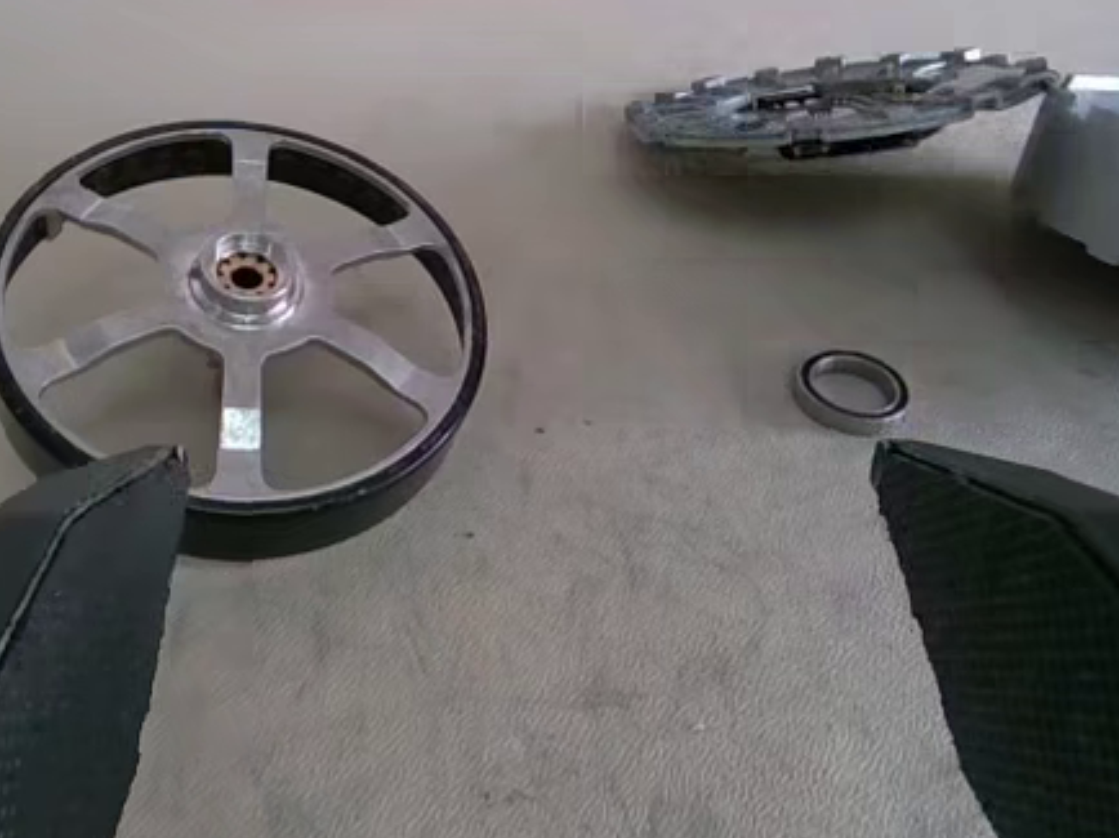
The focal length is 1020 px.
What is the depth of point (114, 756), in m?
0.08
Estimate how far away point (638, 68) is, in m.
0.28
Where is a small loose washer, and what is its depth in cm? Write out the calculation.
Pixel: (849, 390)
Edges: (792, 372), (905, 410)
Apparent size = sqrt((905 - 792)**2 + (410 - 372)**2) = 119 px
Real size ~ 2.0 cm
Distance = focal length * real size / apparent size = 1020 * 2.0 / 119 = 17.1 cm
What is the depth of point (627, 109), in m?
0.25
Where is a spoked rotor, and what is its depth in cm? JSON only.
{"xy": [235, 331], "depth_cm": 15.1}
